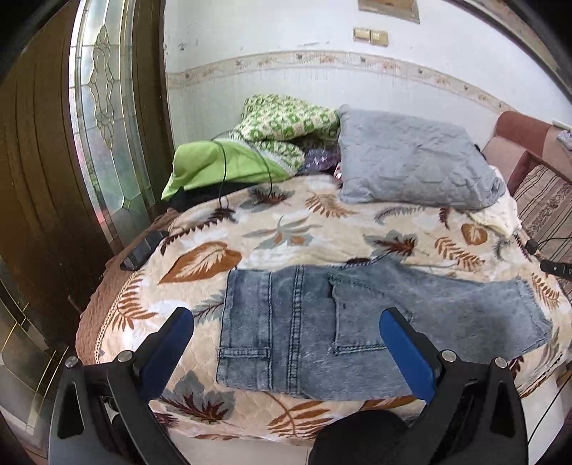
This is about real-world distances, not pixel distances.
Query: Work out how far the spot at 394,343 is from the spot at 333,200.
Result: 23.0 inches.
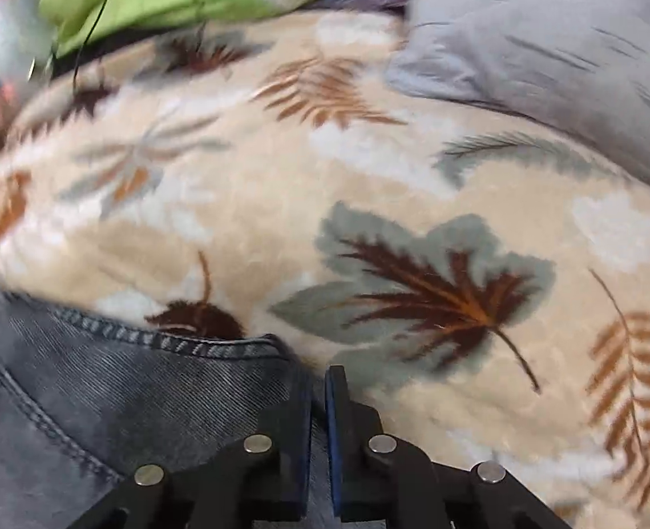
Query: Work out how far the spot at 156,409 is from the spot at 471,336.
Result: 6.3 inches.
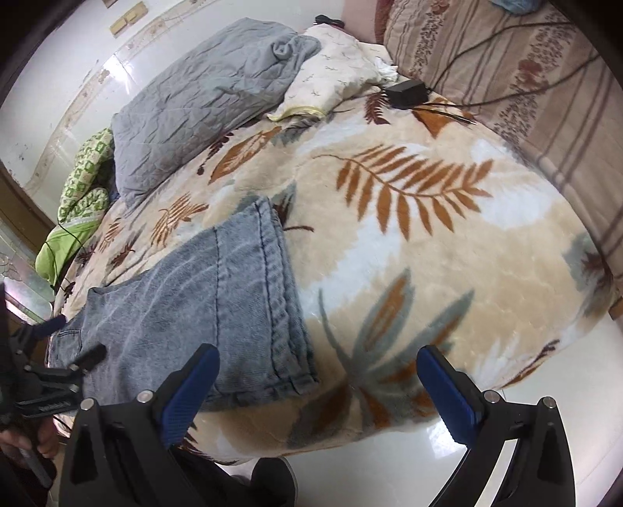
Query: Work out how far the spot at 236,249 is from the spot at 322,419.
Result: 6.3 inches.
